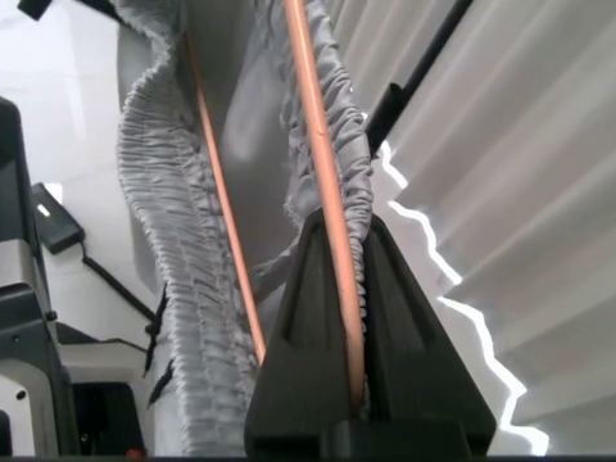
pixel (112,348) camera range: 0.805 meters.
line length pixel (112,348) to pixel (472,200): 1.140 meters.
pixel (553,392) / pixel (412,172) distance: 0.869 meters.
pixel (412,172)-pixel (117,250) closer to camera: Pixel (117,250).
